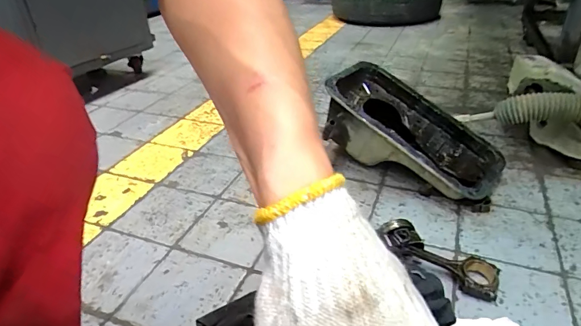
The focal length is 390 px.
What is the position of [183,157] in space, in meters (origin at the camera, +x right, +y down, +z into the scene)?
(-0.264, -0.013, 0.964)

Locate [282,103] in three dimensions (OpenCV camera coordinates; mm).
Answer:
(-4, -31, 205)

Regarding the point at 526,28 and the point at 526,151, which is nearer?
the point at 526,151

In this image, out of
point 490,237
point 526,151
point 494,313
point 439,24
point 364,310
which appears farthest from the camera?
point 439,24

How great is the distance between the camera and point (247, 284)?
0.613 m

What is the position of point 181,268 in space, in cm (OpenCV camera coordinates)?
(-18.3, 17.8, 65.5)

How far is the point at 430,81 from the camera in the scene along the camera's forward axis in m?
1.343

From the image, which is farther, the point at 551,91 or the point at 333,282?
the point at 551,91

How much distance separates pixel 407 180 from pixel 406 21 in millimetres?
1647

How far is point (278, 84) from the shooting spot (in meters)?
0.211

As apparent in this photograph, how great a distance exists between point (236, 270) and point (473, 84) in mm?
1072

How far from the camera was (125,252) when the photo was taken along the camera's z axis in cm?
69.2

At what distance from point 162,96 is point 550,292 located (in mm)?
1225

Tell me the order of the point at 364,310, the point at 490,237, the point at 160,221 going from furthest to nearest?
the point at 160,221 > the point at 490,237 > the point at 364,310

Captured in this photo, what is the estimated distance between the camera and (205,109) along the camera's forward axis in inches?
47.95

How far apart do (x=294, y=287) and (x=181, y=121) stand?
1.058 meters

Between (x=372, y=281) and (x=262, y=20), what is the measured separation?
6.17 inches

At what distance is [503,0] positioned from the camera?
2.458 metres

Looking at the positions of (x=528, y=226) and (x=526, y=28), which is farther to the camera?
(x=526, y=28)

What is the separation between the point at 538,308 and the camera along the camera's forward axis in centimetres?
55.7

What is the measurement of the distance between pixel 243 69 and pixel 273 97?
0.027 m

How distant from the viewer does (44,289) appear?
289 mm

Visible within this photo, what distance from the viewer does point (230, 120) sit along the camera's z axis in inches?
9.33
